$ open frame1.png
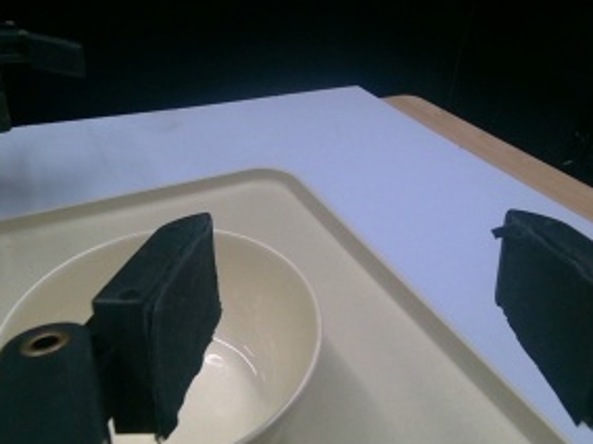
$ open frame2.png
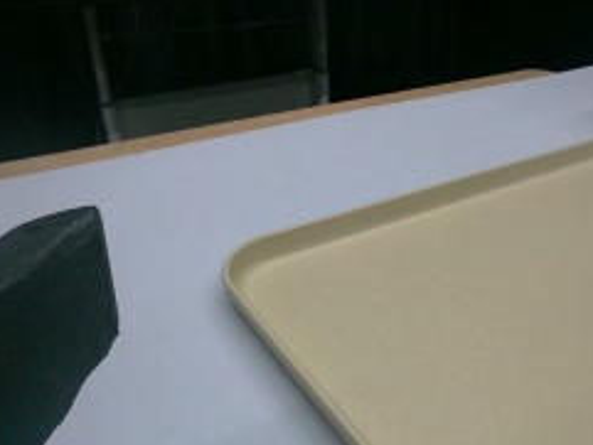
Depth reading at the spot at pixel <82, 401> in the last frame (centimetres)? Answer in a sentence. The depth is 19.8 cm.
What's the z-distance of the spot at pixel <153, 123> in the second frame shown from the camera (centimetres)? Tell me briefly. 175.9 cm.
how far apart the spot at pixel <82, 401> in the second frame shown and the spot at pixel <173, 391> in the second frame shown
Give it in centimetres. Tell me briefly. 3.2 cm
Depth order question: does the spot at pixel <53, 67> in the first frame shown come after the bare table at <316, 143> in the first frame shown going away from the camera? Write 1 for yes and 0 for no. 0
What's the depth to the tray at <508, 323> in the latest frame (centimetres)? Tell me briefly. Around 22.3 cm.
